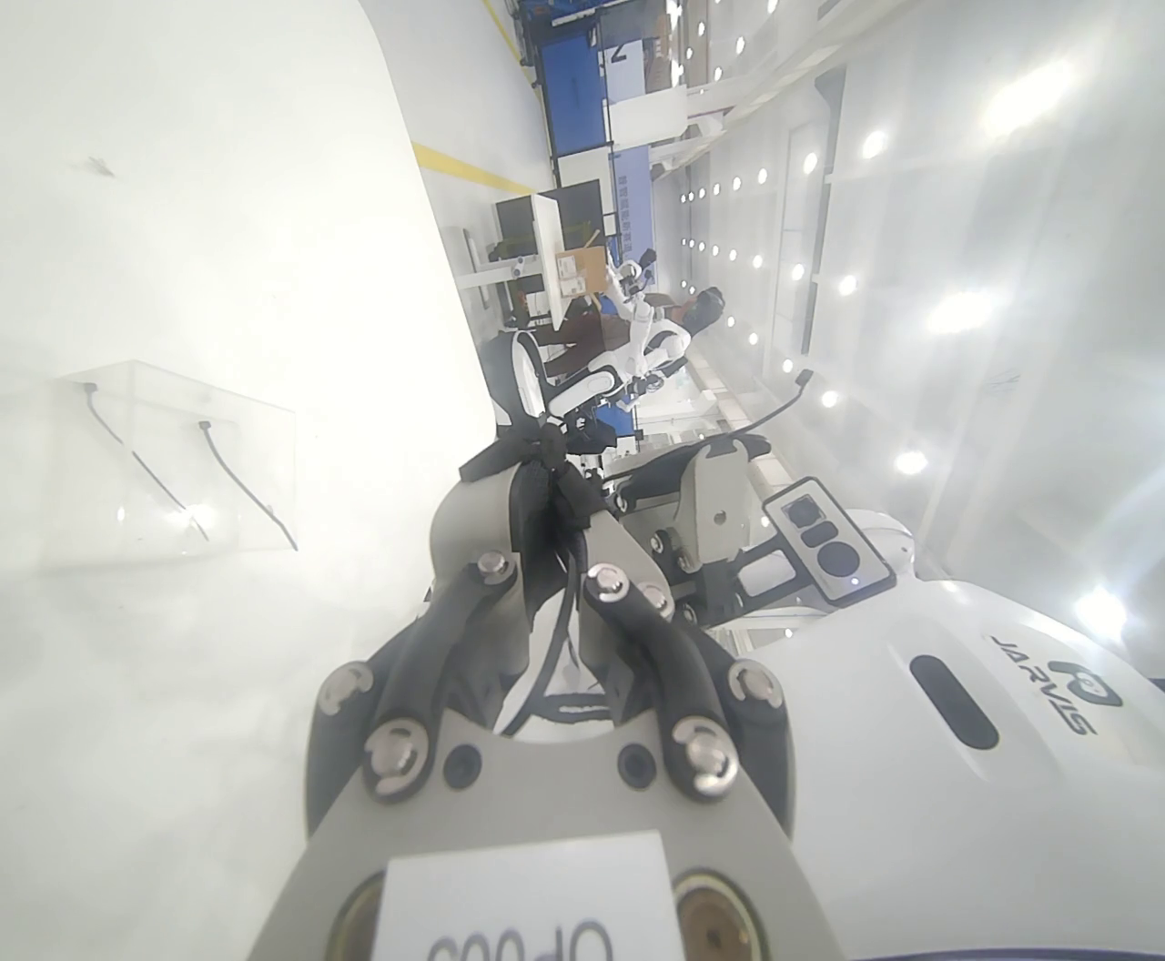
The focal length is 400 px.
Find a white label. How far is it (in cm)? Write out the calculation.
Pixel: (588, 899)
Edges: (383, 896), (672, 896)
Size in pixels = 672 − 383 = 289 px
Actual size ≈ 3.4 cm
Distance = focal length × actual size / size in pixels = 400 × 3.4 / 289 = 4.7 cm
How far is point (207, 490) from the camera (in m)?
0.253
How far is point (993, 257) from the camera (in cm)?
308.5
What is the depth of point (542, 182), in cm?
485.2
